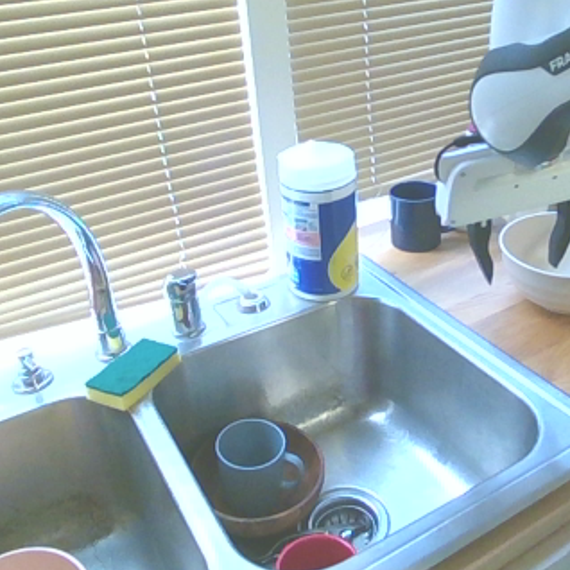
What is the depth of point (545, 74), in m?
0.53
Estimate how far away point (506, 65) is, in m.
0.56
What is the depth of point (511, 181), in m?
0.75
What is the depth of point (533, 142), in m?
0.56
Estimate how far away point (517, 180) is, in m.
0.75
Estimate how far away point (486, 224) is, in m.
0.78
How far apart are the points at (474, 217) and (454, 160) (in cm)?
7.9
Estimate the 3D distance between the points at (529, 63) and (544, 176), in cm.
24.0
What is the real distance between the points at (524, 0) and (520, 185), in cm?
20.3
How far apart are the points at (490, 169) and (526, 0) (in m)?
0.18
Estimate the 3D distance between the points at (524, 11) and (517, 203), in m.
0.21
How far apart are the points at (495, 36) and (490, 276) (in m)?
0.29
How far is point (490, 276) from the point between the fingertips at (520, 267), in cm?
4.5
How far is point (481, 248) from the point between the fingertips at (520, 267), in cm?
7.5
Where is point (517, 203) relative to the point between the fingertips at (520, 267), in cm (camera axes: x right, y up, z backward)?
-2.2, 7.7, 7.4
